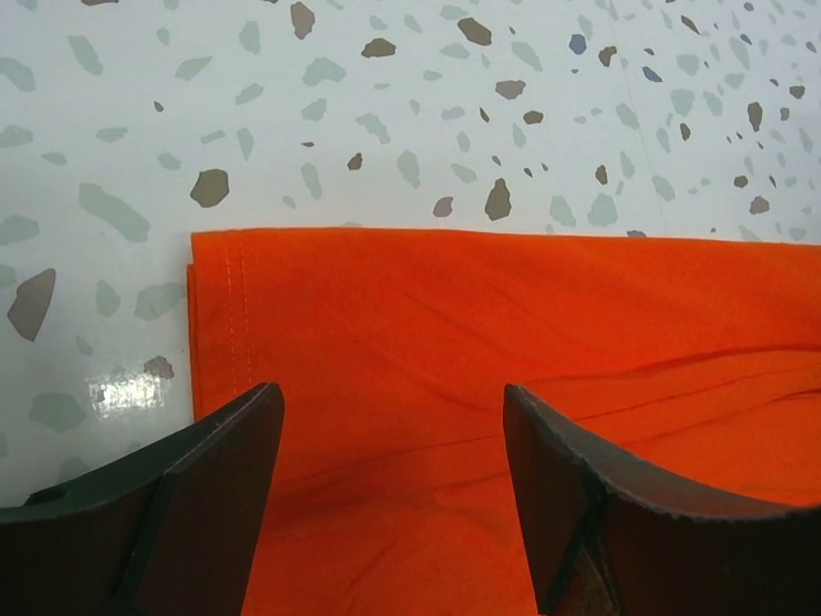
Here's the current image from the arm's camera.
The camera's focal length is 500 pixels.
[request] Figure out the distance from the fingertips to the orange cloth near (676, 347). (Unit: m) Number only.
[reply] 0.196
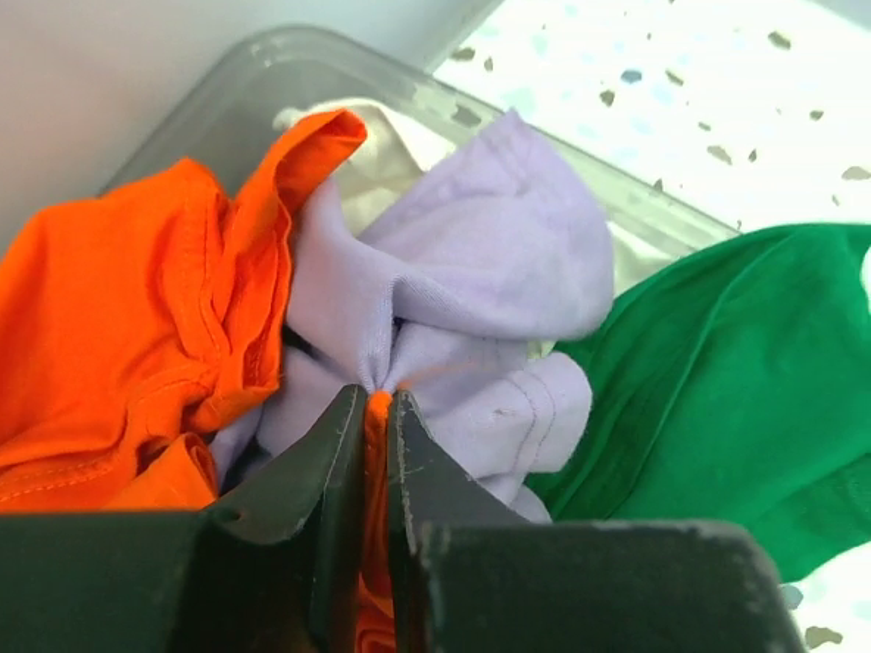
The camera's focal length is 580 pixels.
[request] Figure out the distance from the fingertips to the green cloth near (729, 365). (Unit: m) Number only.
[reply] 0.148
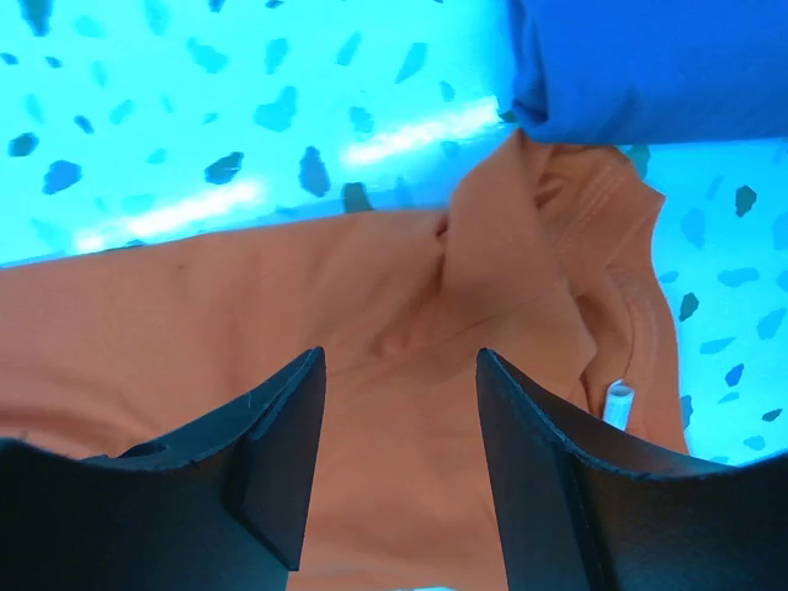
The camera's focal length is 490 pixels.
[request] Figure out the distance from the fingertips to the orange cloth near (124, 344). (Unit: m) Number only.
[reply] 0.157
